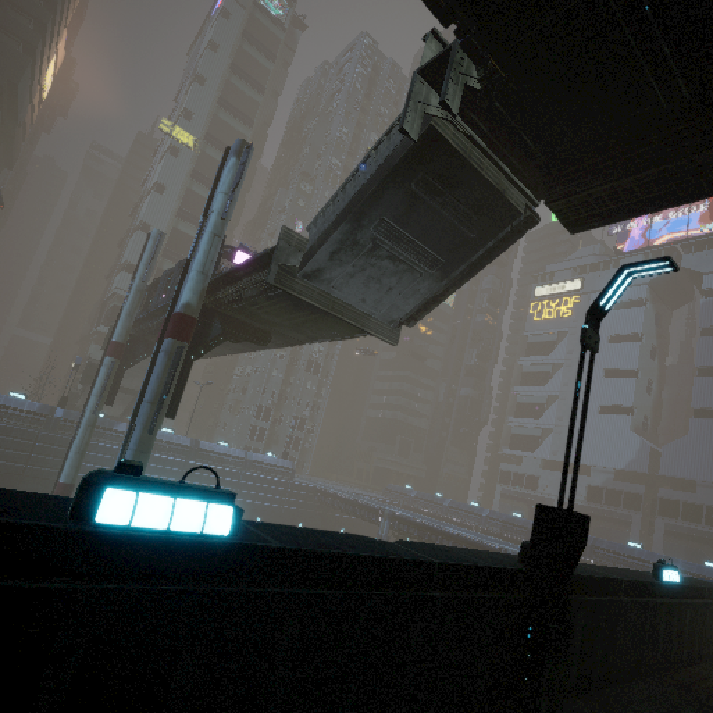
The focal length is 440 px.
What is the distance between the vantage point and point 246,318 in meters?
19.9

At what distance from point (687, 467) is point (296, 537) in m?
70.6

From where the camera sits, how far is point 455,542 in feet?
116

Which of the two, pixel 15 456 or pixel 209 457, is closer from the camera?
pixel 15 456

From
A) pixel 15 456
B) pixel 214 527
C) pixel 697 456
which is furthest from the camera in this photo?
pixel 697 456

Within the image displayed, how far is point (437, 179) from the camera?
12.3m

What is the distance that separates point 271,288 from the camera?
15.6 m

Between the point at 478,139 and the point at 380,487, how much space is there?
71.5m

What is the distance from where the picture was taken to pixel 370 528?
5718 cm

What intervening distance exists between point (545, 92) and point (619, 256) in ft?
259

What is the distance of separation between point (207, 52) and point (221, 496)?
81.3 metres

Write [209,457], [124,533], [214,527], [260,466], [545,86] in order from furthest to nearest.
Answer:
[260,466] > [209,457] > [545,86] > [214,527] > [124,533]

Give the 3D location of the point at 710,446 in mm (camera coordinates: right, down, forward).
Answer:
(46768, 11982, 56330)

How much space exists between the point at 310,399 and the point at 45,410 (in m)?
36.3

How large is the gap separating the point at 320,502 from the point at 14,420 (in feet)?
99.0

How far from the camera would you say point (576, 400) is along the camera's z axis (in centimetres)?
664

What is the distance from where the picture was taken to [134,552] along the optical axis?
3523mm

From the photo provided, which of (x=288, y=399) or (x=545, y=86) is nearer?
(x=545, y=86)

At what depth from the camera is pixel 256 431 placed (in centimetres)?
6350

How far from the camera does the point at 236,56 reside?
6813cm

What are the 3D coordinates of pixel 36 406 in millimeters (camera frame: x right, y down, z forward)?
(-26516, 4258, 37832)

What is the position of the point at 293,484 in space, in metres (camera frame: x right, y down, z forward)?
(-7.17, 14.78, 50.66)

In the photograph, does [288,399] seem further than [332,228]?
Yes
